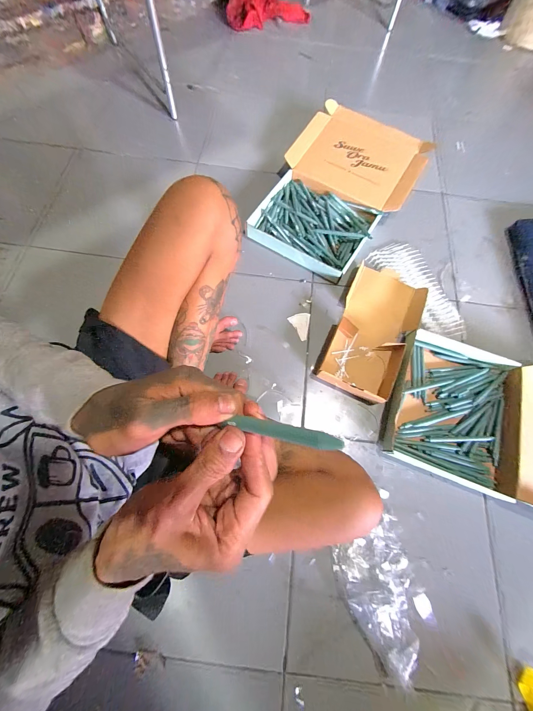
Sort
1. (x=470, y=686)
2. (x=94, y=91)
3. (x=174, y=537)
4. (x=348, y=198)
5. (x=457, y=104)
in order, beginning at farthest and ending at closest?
(x=457, y=104) > (x=94, y=91) > (x=348, y=198) > (x=470, y=686) > (x=174, y=537)

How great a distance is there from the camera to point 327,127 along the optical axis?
78.6cm

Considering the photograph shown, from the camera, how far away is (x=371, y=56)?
3.379 feet

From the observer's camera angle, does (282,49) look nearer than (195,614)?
No

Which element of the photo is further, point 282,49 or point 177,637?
point 282,49

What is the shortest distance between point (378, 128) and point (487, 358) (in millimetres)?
739

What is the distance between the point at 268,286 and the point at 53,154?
941 mm

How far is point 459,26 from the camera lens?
1078 mm

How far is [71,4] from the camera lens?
2.766ft

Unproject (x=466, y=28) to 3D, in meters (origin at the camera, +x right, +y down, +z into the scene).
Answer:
(0.854, -1.395, 1.073)

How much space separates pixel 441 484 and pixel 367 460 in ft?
0.52

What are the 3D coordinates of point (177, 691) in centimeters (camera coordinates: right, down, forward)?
(-15.5, 58.3, 45.6)

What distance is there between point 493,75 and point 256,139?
111.5cm

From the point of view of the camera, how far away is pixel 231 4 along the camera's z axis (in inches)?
40.15

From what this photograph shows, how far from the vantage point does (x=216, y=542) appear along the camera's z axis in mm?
166

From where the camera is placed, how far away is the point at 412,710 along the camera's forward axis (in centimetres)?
44.6

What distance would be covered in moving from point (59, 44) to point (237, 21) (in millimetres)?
697

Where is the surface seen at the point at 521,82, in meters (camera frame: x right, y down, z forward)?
(1.088, -1.169, 1.080)

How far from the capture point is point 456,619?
0.48 meters

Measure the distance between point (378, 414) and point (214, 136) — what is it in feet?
3.87

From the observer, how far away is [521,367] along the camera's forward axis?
590 mm

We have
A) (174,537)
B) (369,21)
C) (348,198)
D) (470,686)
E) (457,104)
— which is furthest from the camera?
(457,104)

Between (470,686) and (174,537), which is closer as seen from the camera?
(174,537)
